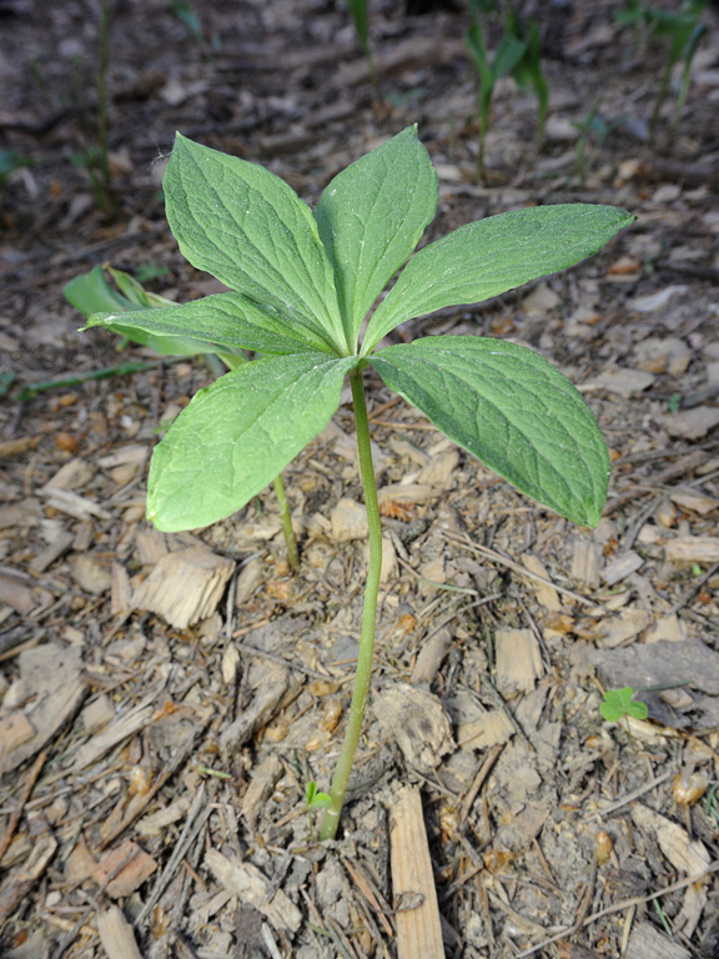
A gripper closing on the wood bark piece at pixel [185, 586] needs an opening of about 3.3 centimeters.
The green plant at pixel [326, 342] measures 18.8 centimeters across.
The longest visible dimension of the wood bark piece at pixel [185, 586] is 4.8 centimeters.
